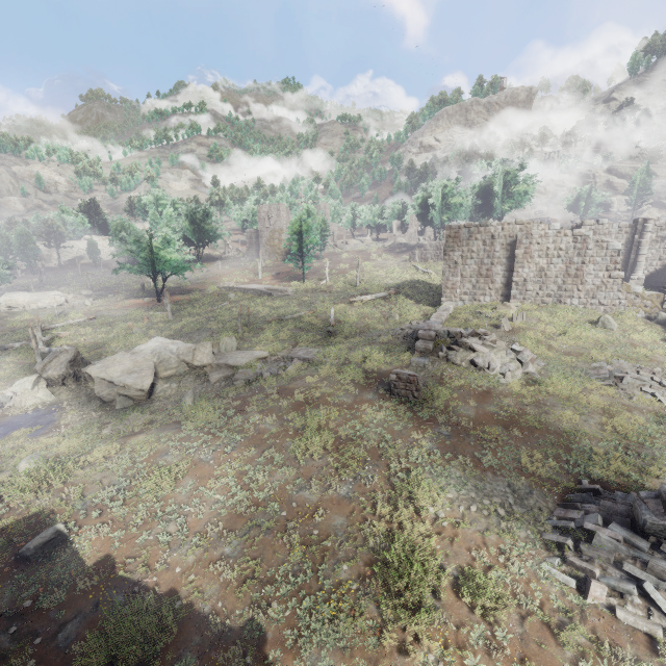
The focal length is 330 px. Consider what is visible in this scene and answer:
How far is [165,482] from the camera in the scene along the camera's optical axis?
10.6 meters

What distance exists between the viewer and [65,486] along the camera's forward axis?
1030cm

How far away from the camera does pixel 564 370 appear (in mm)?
16078

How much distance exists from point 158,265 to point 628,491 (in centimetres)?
4919

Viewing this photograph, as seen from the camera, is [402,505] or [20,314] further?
[20,314]

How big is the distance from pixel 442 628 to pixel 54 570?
9.23m

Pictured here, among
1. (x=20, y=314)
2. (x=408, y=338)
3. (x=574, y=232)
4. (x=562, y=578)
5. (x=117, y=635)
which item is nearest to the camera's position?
(x=117, y=635)

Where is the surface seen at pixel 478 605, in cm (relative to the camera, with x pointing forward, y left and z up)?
(734, -320, -600)

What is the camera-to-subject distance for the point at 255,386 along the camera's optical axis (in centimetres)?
1673

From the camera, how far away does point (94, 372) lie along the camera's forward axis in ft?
63.5

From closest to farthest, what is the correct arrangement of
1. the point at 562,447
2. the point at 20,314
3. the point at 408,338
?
1. the point at 562,447
2. the point at 408,338
3. the point at 20,314

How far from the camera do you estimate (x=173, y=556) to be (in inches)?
333

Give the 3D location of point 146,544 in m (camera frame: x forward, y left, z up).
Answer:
(8.77, 4.92, -5.58)

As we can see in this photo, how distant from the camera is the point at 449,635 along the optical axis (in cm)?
686

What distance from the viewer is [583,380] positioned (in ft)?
50.3

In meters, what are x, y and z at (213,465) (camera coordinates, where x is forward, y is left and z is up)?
(11.16, 3.99, -4.45)

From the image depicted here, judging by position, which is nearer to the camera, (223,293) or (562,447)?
(562,447)

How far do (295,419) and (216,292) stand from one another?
40748mm

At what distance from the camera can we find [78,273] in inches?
3095

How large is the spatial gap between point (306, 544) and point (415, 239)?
255ft

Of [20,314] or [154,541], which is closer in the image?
[154,541]

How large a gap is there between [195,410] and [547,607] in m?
13.1

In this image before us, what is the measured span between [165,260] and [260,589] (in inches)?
1780
